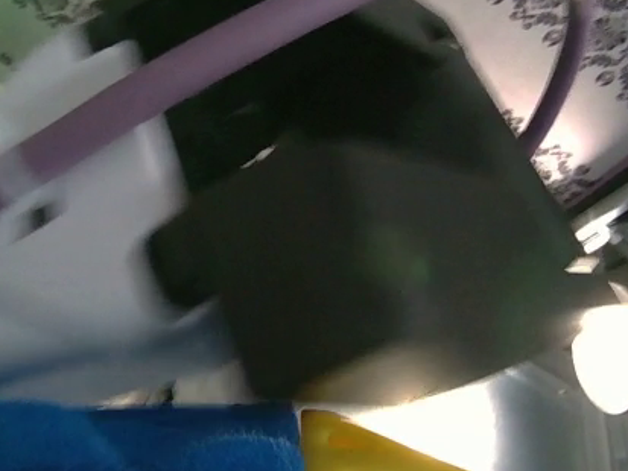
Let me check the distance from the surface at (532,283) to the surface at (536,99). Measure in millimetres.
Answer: They're about 467 millimetres apart.
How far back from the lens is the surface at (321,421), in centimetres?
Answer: The surface at (321,421) sits about 8.6 centimetres away.
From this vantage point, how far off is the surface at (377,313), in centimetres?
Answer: 7.0 centimetres or so.
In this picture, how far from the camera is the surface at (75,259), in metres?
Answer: The camera is 0.085 metres from the surface at (75,259).
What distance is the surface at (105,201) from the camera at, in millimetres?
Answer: I'd say 85 millimetres.
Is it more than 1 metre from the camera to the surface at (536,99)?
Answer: Nope
